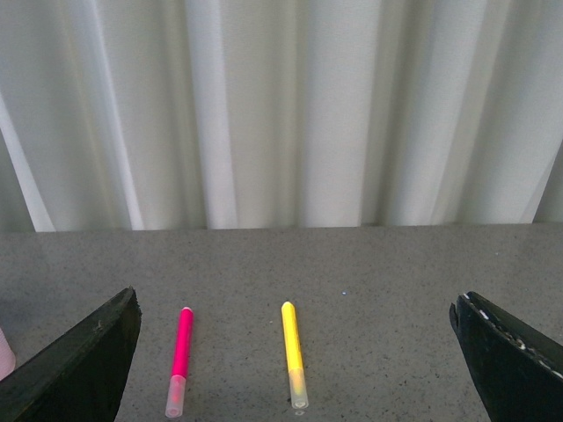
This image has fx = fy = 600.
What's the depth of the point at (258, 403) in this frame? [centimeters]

Roughly 44.2 centimeters

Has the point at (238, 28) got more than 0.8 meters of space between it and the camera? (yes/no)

No

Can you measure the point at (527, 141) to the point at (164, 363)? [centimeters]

Roughly 40.0 centimeters

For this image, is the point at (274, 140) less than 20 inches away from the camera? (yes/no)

No

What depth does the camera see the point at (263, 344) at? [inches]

Roughly 20.1 inches

